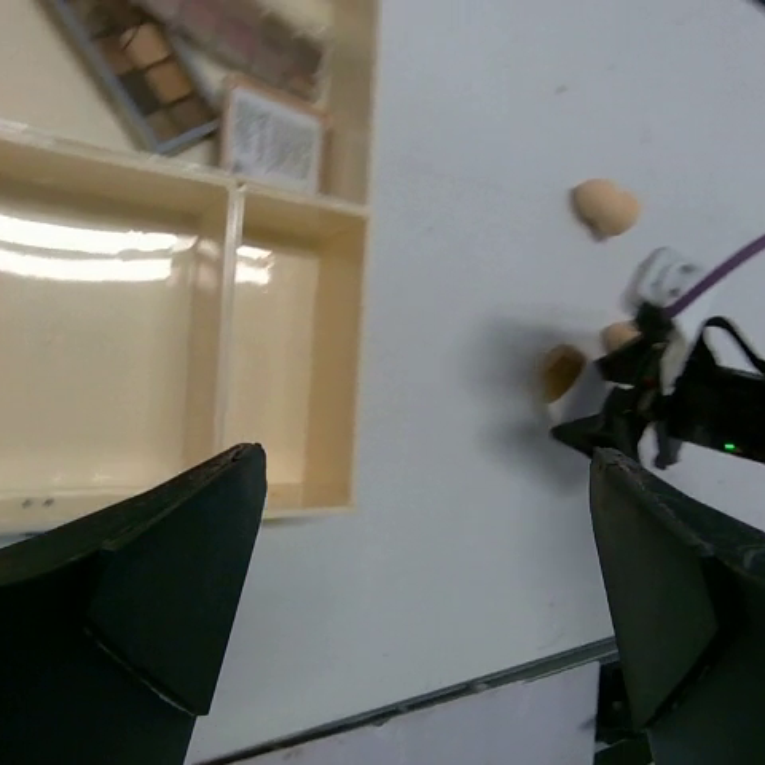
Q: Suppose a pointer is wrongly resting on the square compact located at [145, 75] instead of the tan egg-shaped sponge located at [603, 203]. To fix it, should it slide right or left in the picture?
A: right
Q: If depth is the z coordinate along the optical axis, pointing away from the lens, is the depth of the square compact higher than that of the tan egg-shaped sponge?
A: no
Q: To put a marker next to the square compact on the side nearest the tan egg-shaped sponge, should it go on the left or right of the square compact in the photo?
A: right
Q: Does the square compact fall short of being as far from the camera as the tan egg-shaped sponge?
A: yes
